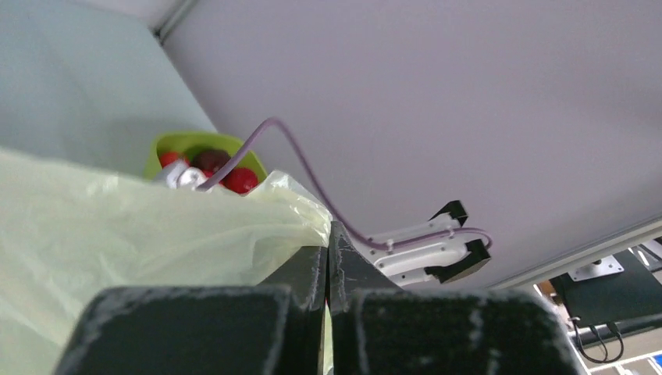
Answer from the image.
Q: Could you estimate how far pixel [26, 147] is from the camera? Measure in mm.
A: Roughly 475 millimetres from the viewpoint.
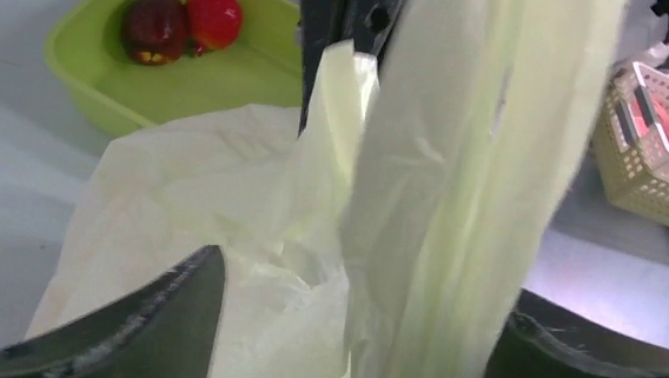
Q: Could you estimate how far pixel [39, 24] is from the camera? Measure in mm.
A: Roughly 599 millimetres from the viewpoint.
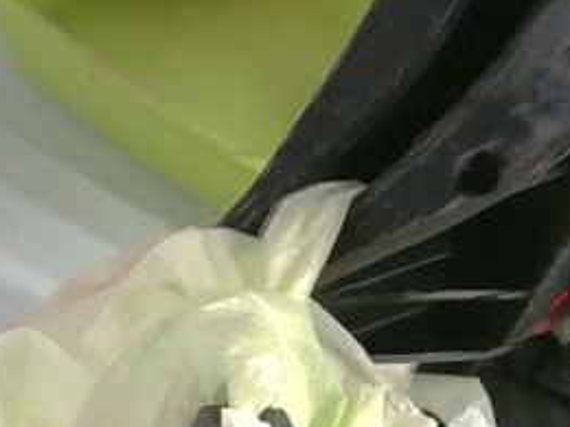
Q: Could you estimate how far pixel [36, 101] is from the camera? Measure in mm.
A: Roughly 572 millimetres from the viewpoint.
